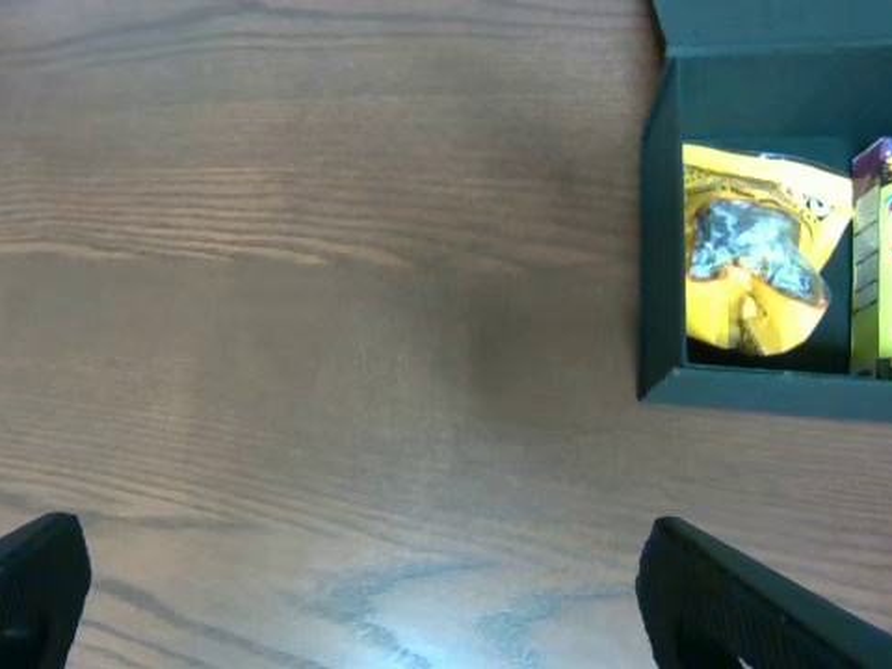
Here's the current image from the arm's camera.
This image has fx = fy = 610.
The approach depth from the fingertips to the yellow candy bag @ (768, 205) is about 25.2 centimetres.
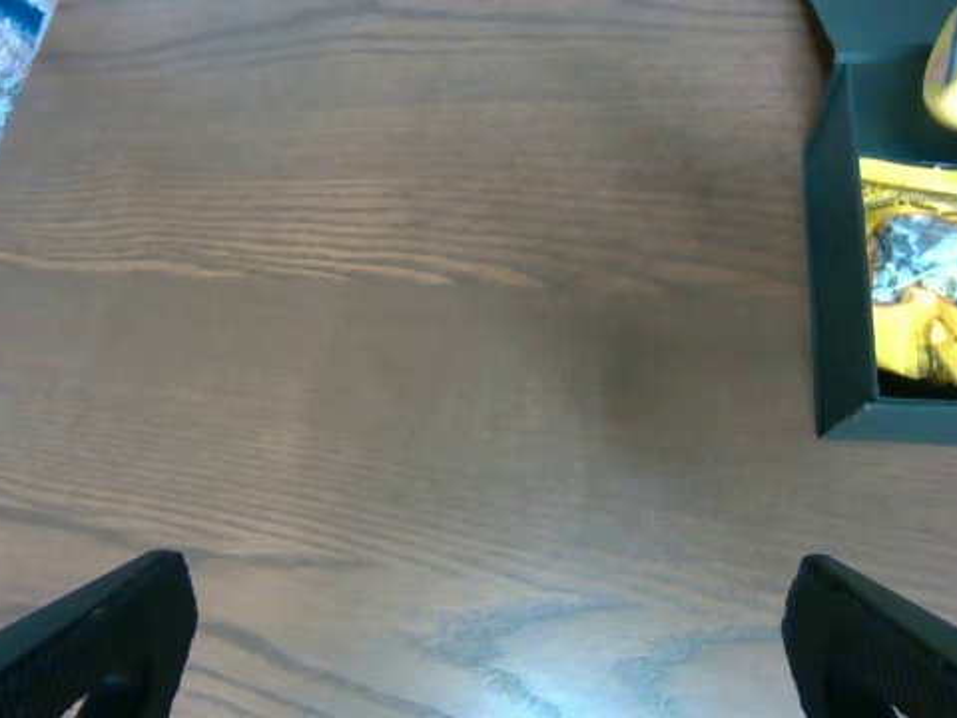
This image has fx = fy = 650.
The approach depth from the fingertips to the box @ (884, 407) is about 17.4 centimetres.
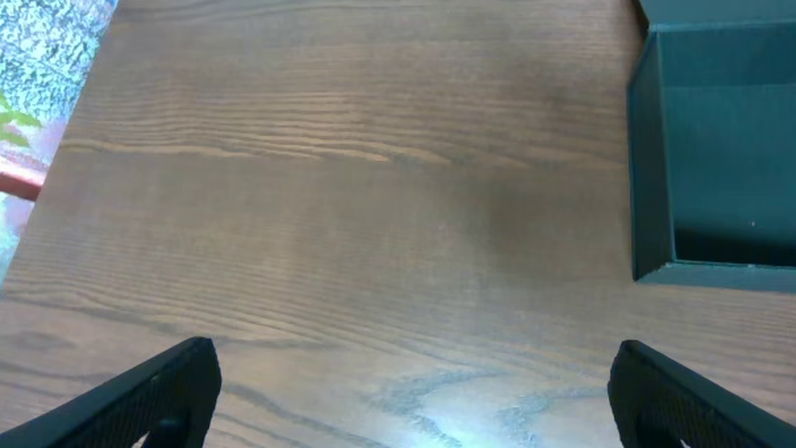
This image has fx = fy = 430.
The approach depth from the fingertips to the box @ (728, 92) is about 30.9 centimetres.
